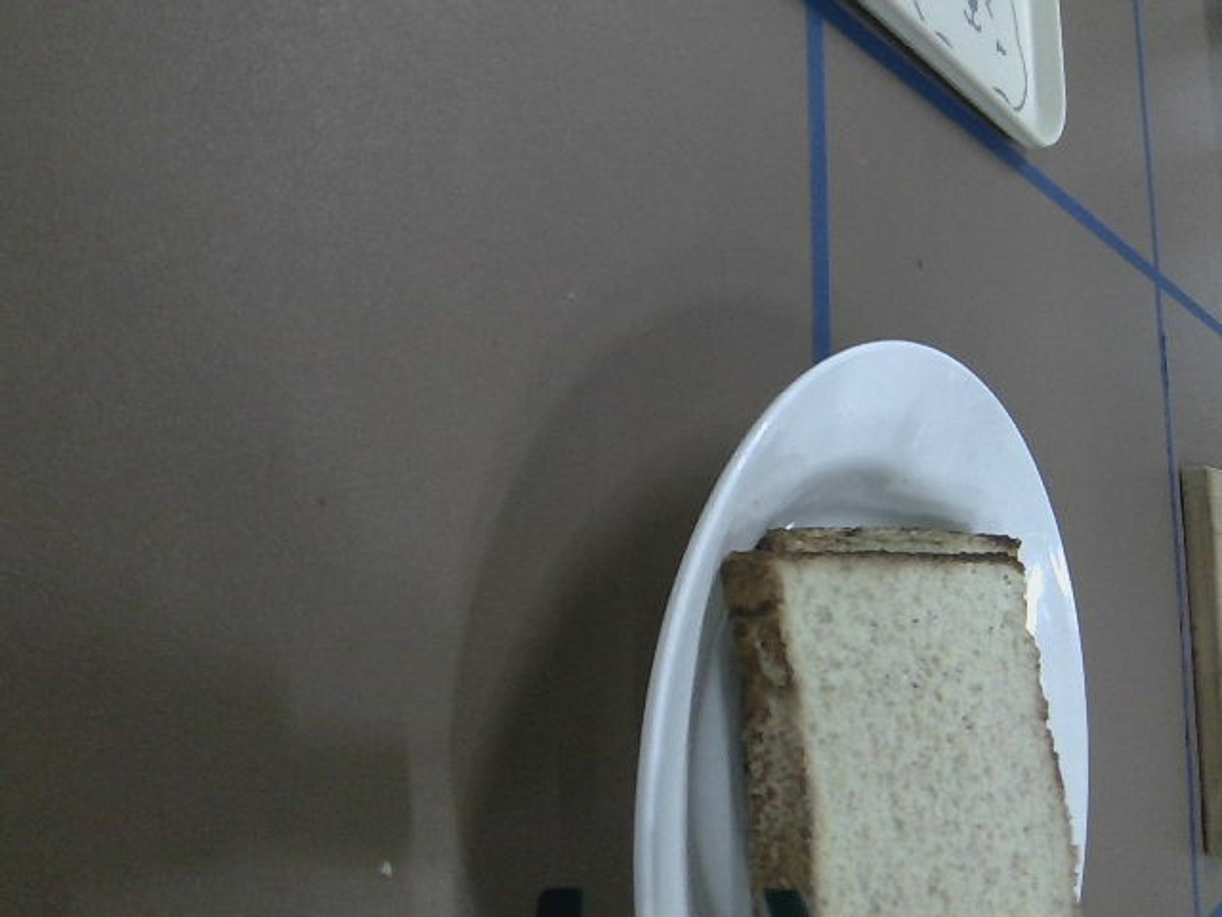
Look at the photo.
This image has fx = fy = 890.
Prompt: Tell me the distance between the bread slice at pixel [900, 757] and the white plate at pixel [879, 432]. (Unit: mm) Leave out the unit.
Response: 87

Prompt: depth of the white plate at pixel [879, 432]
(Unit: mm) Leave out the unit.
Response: 241

